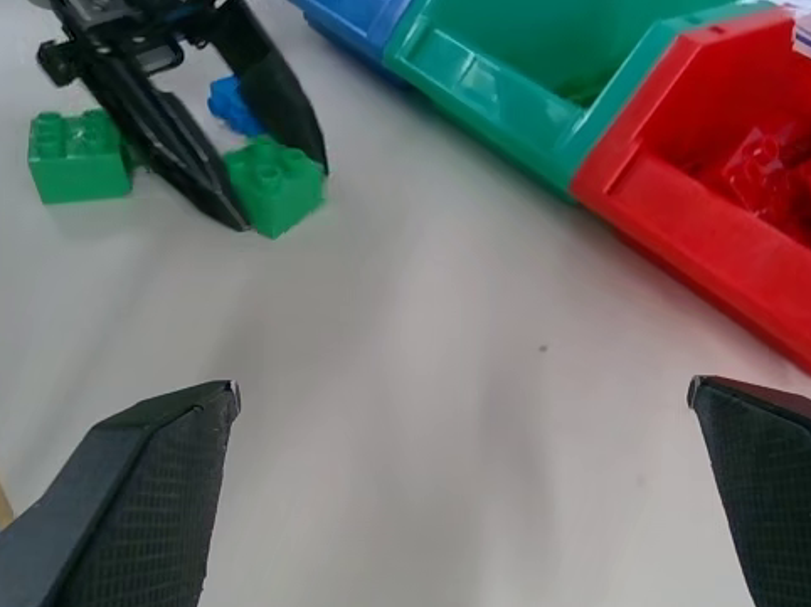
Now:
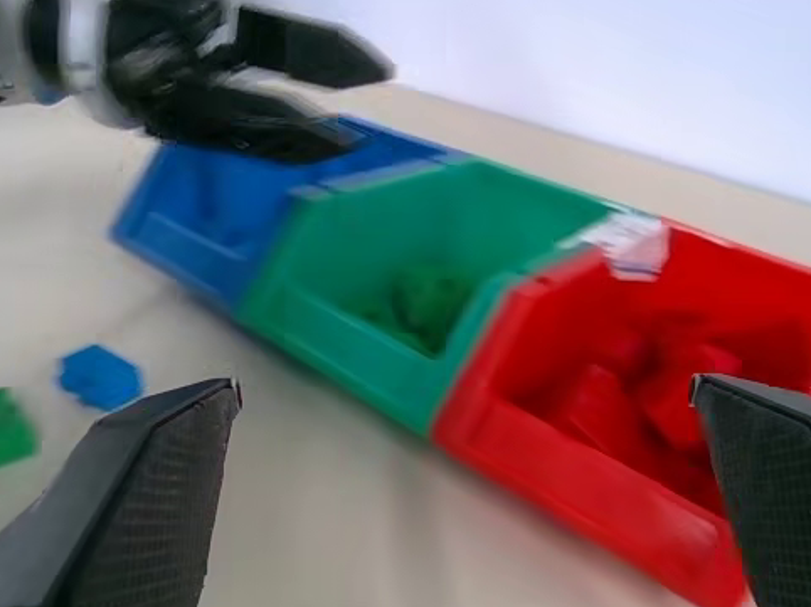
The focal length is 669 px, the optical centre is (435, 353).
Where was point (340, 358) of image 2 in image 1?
[483, 103]
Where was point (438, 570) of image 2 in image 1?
[561, 311]
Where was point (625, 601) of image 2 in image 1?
[745, 362]
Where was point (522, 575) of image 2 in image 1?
[644, 327]
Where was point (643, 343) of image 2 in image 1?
[805, 129]
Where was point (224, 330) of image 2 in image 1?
[360, 80]
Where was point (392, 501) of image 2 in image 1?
[521, 248]
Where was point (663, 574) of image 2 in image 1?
[794, 335]
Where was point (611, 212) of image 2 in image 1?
out of view
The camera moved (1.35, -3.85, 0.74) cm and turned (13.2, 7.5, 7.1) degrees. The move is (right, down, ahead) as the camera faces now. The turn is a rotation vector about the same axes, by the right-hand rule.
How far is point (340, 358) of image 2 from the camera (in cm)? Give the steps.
In image 1: (483, 103)
Lens distortion: small
With the camera's turn undone = (483, 103) rotated by (-13.2, -7.5, -7.1) degrees = (375, 269)
Parallax in y = 269 - 358 = -89 px
Pixels from centre = 269 - 353 = -84 px
Depth = (focal length * move down - pixels from centre * move ahead) / parallax = (669 * (-3.85) - (-84) * 0.74) / (-89) = (-2575.65 - (-62.16)) / (-89) = -2513.49 / (-89) = 28.2 cm
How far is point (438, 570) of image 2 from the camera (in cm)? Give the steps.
In image 1: (561, 311)
Lens distortion: small
With the camera's turn undone = (561, 311) rotated by (-13.2, -7.5, -7.1) degrees = (476, 456)
Parallax in y = 456 - 570 = -114 px
Pixels from centre = 456 - 353 = 103 px
Depth = (focal length * move down - pixels from centre * move ahead) / parallax = (669 * (-3.85) - 103 * 0.74) / (-114) = (-2575.65 - 76.22) / (-114) = -2651.87 / (-114) = 23.3 cm
